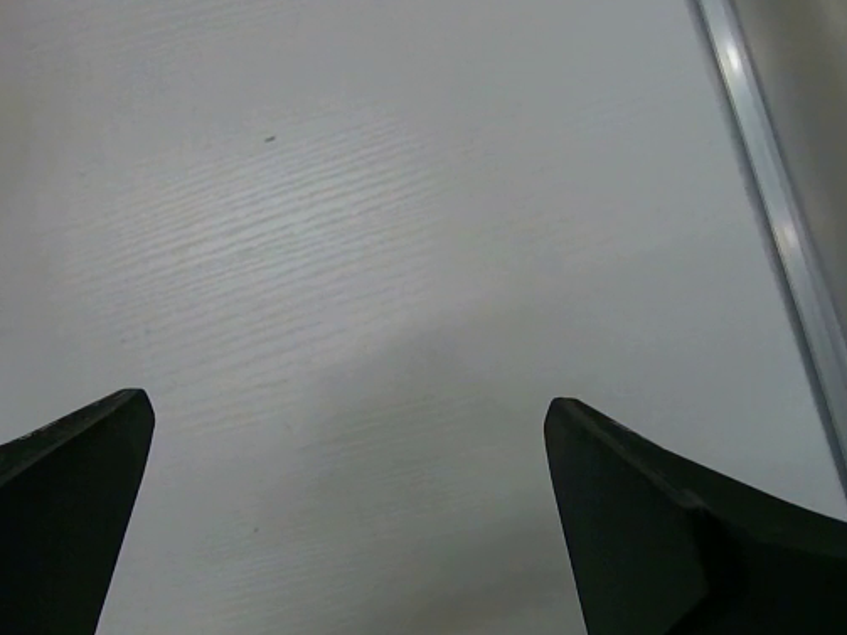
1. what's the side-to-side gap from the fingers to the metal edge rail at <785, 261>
18.2 centimeters right
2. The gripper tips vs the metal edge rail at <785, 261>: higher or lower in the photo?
lower
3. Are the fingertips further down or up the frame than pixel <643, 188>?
down
